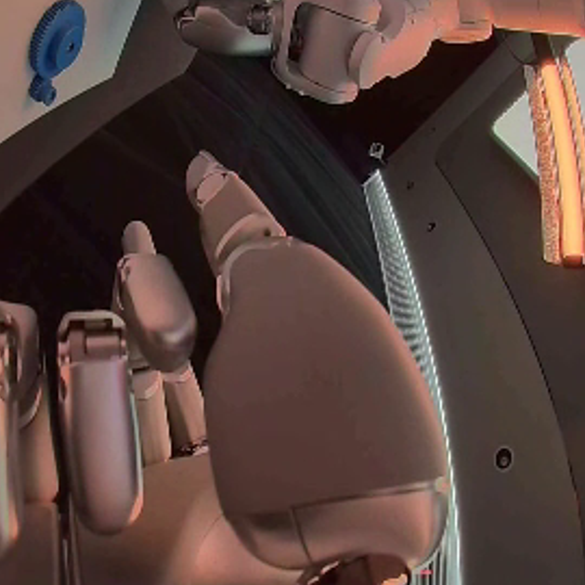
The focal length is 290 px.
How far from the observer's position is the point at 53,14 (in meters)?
0.129

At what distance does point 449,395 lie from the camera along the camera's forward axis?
1.504m

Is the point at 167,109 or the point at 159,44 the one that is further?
the point at 167,109

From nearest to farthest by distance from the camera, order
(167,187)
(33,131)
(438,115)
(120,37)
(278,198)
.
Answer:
(33,131)
(120,37)
(167,187)
(278,198)
(438,115)

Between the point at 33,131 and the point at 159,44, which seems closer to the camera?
the point at 33,131

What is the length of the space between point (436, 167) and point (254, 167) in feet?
6.087

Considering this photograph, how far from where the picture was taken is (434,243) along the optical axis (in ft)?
6.830

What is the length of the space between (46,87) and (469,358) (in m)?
1.864

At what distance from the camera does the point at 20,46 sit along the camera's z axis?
12.1cm

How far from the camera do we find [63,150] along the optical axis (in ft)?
0.968

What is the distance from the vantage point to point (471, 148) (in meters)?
2.149

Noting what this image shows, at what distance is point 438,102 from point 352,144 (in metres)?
1.044

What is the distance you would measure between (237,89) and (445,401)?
1.926 meters

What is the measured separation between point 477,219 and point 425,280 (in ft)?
1.660

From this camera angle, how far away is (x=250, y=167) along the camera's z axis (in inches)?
50.92

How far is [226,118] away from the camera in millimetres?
1339

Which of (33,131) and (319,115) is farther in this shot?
(319,115)

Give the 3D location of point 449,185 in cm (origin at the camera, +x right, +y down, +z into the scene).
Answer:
(129.9, -66.6, 218.7)

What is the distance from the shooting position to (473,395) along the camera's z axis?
55.28 inches

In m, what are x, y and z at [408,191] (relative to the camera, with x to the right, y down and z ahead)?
(1.081, -0.713, 2.556)

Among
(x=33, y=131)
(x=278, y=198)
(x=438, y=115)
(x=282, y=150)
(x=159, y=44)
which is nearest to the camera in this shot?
(x=33, y=131)

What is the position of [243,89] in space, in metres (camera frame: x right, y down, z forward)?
(-0.282, -1.092, 1.758)

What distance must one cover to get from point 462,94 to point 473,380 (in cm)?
230.1
